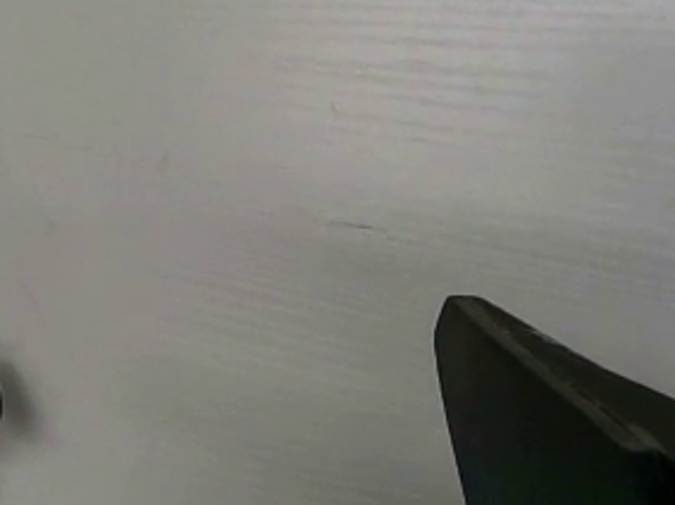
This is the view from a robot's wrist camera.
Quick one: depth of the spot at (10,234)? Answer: 30.0 centimeters.
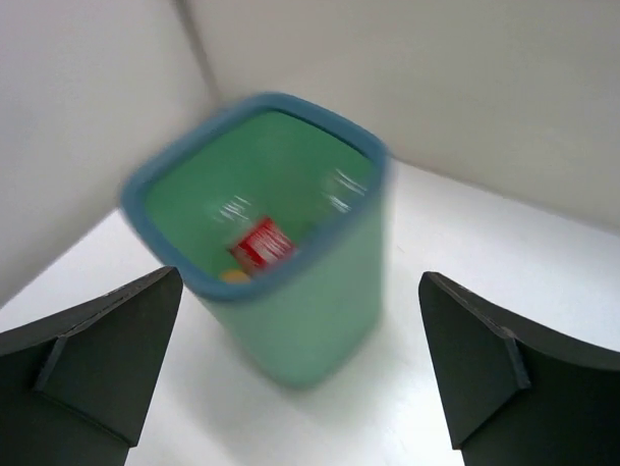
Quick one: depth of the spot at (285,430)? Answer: 46.0 centimeters.
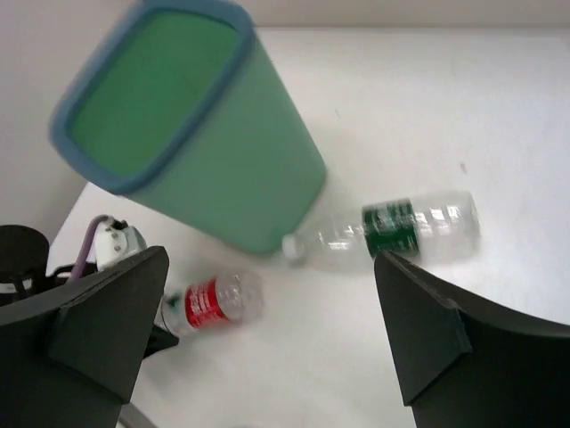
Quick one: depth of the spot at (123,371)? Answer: 11.1 centimeters.
